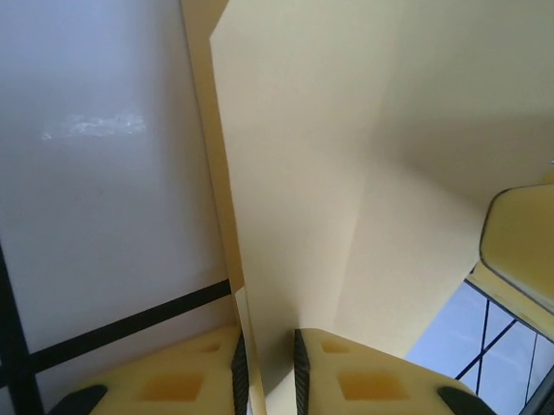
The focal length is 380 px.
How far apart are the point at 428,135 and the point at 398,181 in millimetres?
20

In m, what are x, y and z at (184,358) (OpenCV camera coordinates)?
(-0.018, 0.029, 0.074)

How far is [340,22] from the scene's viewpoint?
0.091 meters

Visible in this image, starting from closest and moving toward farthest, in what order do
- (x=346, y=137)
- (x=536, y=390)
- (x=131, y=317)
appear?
(x=131, y=317) → (x=346, y=137) → (x=536, y=390)

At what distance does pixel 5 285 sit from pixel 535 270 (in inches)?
3.49

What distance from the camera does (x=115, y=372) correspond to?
68 millimetres

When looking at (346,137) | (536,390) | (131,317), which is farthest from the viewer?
(536,390)

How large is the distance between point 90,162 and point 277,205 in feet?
0.131

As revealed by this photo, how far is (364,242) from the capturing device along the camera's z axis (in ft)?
0.364

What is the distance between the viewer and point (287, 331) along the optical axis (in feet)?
0.319

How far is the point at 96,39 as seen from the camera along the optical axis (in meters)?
0.061

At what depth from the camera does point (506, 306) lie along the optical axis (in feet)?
0.374

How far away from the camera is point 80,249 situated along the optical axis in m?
0.066

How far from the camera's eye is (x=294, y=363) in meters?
0.103

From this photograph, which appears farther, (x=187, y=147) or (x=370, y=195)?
(x=370, y=195)

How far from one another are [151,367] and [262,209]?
38 millimetres

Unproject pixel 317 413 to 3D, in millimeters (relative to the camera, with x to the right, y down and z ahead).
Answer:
(7, 34, 63)

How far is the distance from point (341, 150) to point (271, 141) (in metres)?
0.023

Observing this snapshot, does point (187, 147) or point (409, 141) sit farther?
point (409, 141)

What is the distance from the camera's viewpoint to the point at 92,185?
2.56 inches

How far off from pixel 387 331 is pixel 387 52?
0.289 ft

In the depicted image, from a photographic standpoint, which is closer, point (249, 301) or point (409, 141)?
point (249, 301)

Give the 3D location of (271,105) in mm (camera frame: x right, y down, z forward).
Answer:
(-1, -22, 82)
